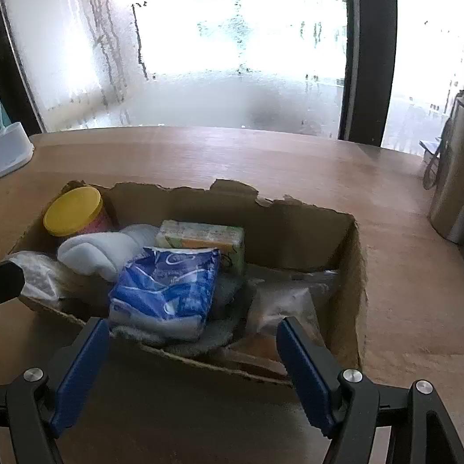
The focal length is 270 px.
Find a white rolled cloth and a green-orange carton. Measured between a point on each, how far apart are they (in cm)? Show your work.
White rolled cloth: at (104, 251), depth ≈ 17.9 cm
Green-orange carton: at (203, 236), depth ≈ 19.7 cm
Difference in the image plane ≈ 6.9 cm
Depth difference = 19.7 − 17.9 = 1.8 cm
Distance = √(difference in the image plane² + depth difference²) = √(6.9² + 1.8²) = 7.1 cm
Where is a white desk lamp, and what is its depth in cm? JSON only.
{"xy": [8, 151], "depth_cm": 44.4}
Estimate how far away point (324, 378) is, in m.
0.071
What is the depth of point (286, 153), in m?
0.359
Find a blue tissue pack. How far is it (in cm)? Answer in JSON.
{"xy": [167, 287], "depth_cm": 15.6}
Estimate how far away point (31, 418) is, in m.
0.053
